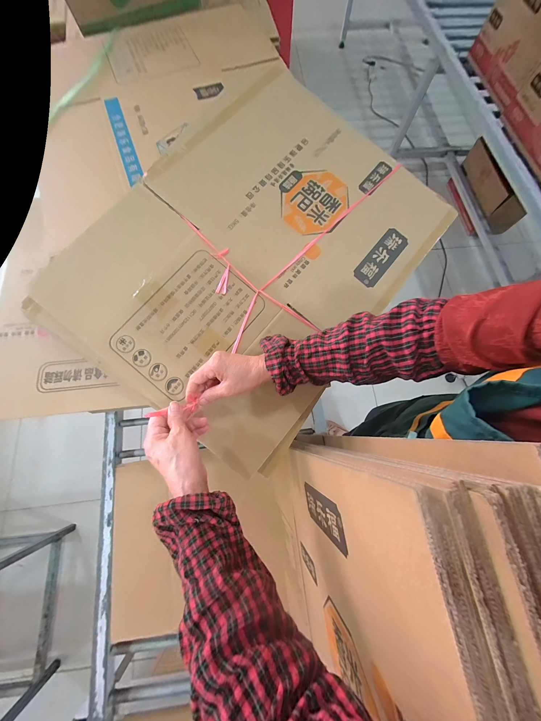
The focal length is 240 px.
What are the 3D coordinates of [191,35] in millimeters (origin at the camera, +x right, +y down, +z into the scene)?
(-221, -907, 671)

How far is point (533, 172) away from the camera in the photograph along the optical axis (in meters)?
0.753

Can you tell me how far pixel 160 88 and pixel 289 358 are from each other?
81.0cm

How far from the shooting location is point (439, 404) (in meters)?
0.447

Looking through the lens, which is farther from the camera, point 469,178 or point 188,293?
point 469,178

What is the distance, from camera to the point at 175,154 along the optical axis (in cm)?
45.4

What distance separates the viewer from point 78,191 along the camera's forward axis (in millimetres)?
555

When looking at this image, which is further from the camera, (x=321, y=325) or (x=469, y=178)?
(x=469, y=178)

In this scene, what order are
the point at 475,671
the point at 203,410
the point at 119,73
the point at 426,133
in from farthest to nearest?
1. the point at 426,133
2. the point at 119,73
3. the point at 203,410
4. the point at 475,671

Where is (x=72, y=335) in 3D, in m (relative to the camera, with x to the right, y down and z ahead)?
(-0.330, -0.042, 0.402)

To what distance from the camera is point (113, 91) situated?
62.3 cm

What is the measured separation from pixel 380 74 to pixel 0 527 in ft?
10.499

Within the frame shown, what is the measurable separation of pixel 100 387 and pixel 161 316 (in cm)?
18.8

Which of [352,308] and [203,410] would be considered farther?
[352,308]

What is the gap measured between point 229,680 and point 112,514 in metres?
0.734

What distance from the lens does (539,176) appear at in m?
0.757

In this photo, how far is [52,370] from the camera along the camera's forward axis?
0.465m

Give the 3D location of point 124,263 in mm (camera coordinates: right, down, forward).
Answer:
(-271, -181, 448)

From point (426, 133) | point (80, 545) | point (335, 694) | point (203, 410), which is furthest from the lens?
point (426, 133)

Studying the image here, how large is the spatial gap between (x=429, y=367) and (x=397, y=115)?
203.7cm

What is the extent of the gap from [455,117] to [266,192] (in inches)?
69.69

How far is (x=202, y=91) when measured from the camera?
622 mm

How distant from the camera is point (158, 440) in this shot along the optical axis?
1.004ft
